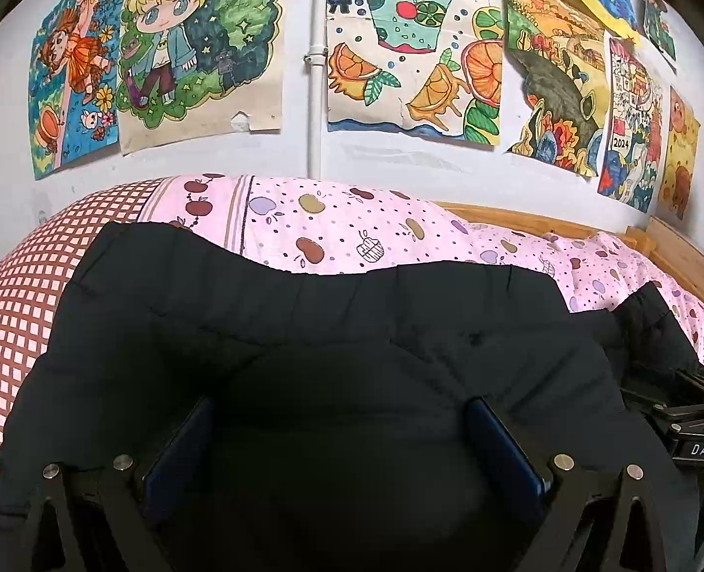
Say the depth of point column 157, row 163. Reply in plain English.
Depth: 342 mm.
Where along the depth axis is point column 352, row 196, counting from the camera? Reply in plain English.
That's 210 mm.
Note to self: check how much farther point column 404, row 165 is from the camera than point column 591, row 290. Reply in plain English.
Around 180 mm, I think.
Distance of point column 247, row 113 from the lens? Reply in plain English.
That's 334 mm.
